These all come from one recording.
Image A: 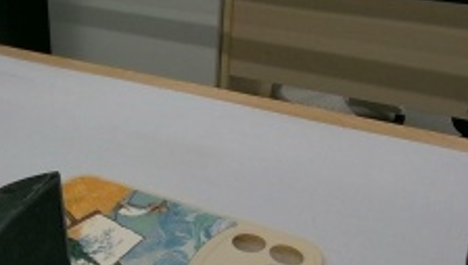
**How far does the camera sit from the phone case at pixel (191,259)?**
approx. 22.4cm

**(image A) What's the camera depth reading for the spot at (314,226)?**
approx. 27.7cm

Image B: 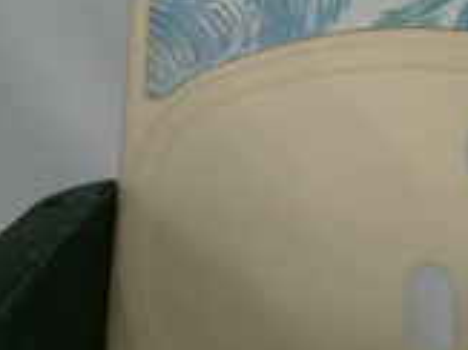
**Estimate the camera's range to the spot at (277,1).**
approx. 8.5cm

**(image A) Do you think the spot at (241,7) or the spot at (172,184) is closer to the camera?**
the spot at (172,184)

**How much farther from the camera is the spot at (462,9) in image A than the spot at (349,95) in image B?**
118.9cm

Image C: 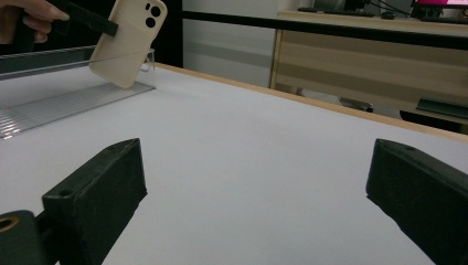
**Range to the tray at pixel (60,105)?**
approx. 36.7cm

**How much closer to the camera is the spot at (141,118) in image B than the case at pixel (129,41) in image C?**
34.7cm

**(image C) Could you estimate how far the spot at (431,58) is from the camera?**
approx. 110.3cm

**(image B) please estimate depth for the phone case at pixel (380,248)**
approx. 7.7cm

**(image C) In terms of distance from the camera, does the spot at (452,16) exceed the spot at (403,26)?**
yes

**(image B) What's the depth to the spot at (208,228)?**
approx. 8.2cm

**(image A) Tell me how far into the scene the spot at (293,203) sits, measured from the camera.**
approx. 30.1cm

